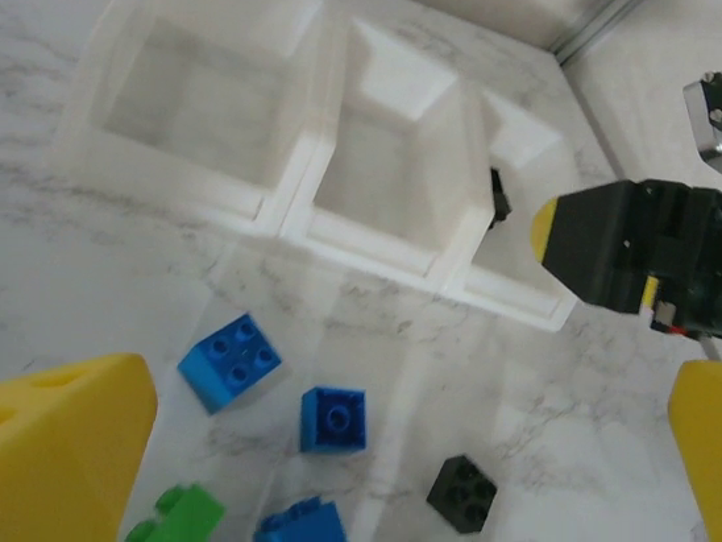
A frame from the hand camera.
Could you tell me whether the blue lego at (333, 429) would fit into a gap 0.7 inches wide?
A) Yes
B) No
B) No
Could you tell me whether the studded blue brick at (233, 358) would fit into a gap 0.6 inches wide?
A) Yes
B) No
B) No
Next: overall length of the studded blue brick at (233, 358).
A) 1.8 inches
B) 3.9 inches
A) 1.8 inches
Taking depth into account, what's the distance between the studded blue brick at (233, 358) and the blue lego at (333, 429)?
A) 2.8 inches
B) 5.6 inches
A) 2.8 inches
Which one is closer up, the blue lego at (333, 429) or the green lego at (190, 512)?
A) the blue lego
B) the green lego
B) the green lego
